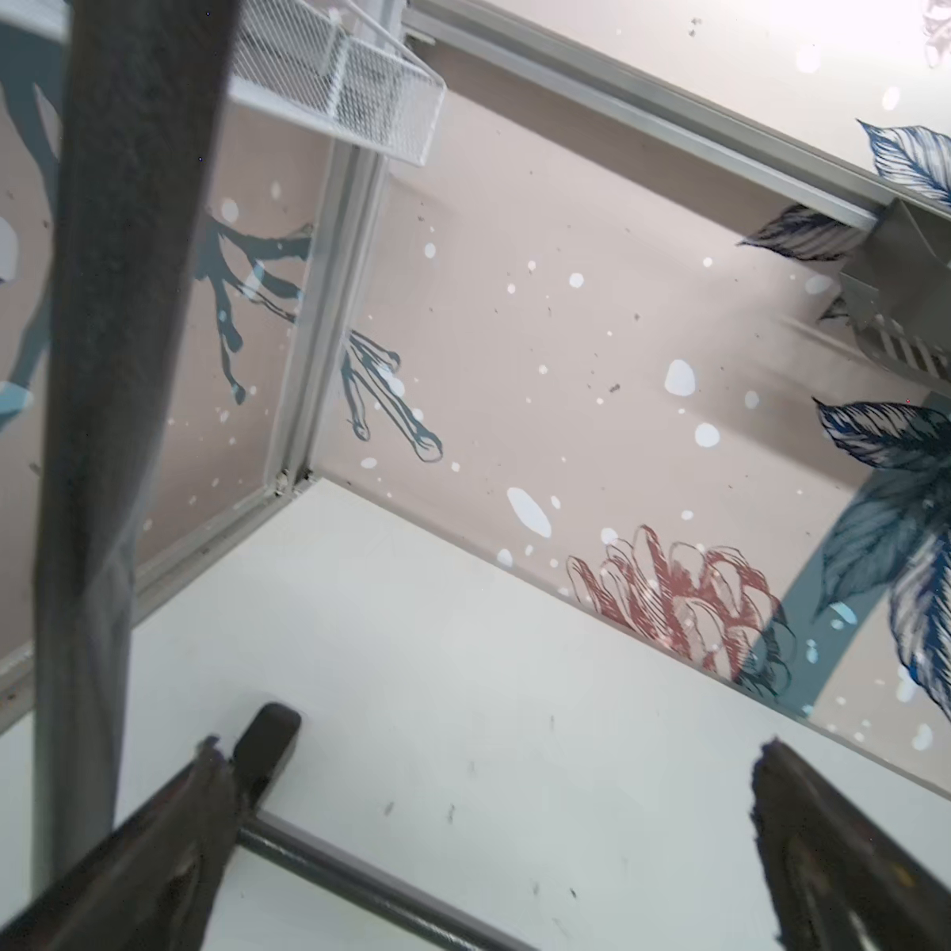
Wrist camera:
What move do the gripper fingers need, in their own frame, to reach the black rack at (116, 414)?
5.3 centimetres to the left, 6.0 centimetres up, 0.9 centimetres forward
